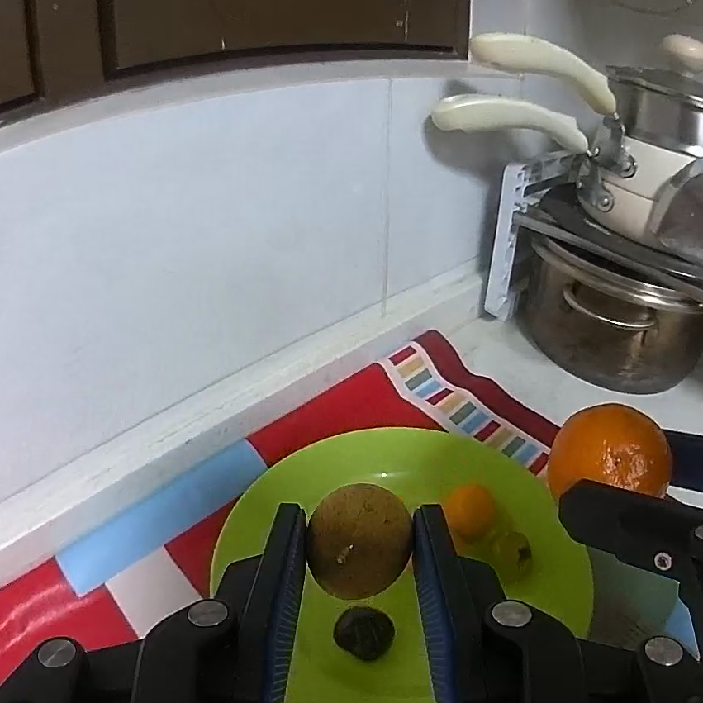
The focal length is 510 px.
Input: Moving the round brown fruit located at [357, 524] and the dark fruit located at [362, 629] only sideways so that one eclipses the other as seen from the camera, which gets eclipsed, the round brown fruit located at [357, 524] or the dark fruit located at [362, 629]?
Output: the dark fruit
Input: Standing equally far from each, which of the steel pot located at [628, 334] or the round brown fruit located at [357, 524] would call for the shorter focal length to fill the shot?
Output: the steel pot
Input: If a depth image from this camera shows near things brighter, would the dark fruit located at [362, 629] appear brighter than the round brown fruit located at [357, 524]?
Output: no
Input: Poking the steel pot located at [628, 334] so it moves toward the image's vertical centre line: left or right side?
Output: right
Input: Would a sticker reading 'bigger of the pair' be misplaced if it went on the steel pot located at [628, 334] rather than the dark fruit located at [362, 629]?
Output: no
